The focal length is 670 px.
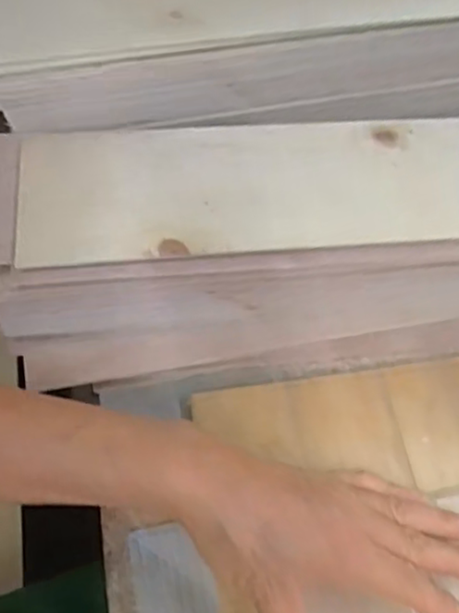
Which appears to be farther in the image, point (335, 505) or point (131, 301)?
point (131, 301)

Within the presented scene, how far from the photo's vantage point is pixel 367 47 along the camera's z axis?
410 millimetres

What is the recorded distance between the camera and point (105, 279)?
0.35m

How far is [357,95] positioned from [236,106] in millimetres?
84

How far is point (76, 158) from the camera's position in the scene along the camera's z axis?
397mm

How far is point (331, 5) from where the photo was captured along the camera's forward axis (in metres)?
0.48

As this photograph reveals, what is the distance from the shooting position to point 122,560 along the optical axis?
0.37 metres

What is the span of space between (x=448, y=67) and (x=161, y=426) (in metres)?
0.30

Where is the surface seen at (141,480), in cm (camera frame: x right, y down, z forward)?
(-4.1, 8.3, 31.2)

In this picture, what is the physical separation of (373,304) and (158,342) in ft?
0.43

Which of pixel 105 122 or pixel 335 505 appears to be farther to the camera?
pixel 105 122

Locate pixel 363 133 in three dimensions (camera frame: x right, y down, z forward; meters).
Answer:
(0.080, -0.100, 0.396)

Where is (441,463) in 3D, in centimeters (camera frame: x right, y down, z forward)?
(13.1, 9.7, 39.3)

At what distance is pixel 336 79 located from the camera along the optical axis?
426 millimetres

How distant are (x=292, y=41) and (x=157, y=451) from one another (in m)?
0.24

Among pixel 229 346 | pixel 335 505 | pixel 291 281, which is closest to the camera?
pixel 335 505

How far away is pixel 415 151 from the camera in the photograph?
0.39 meters

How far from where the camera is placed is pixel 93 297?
1.200ft

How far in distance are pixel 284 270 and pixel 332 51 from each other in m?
0.14

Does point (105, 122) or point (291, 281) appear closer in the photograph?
point (291, 281)

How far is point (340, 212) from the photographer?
361mm

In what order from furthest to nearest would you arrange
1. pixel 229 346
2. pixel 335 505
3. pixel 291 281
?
1. pixel 229 346
2. pixel 291 281
3. pixel 335 505

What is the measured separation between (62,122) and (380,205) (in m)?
0.19
